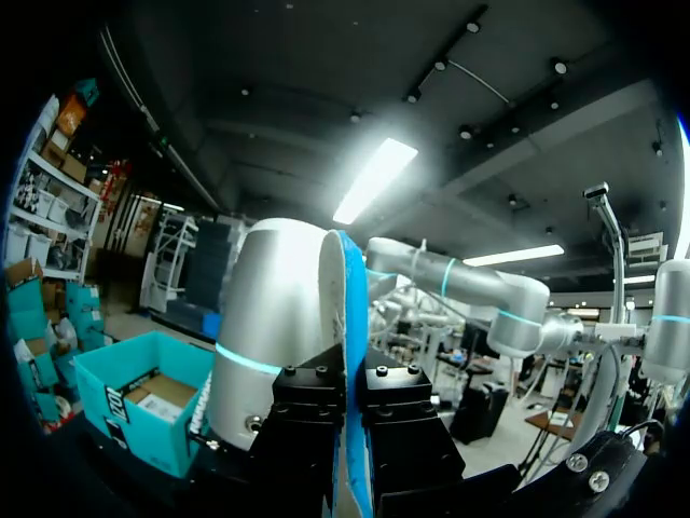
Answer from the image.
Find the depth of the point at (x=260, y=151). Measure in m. 2.765 m
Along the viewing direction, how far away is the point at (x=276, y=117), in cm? 209.1 cm
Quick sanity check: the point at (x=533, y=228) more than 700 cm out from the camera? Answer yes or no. no
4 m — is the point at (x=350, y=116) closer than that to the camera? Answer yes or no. yes
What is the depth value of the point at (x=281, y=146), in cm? 260.9 cm
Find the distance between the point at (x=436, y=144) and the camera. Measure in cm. 206.3 cm
